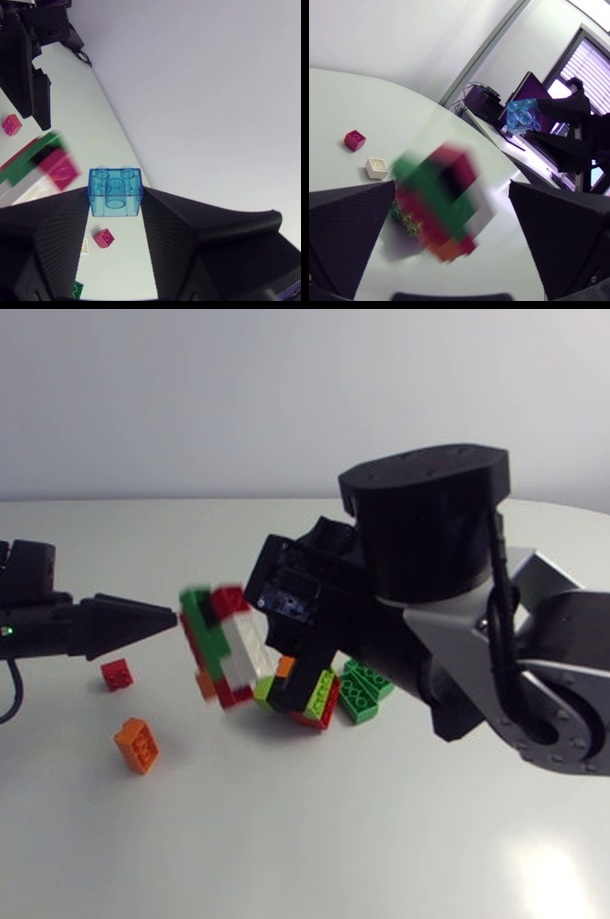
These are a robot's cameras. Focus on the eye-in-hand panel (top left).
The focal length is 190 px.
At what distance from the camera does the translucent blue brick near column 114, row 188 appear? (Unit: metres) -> 0.101 m, roughly.
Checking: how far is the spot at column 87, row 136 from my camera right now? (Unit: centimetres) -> Around 53.7 cm.
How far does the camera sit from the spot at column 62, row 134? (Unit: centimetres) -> It's roughly 44.2 cm from the lens.
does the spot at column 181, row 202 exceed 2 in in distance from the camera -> yes
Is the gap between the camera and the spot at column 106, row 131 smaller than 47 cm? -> no
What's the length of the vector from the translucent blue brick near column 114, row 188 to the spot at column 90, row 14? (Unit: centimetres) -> About 124.5 cm, straight-line.
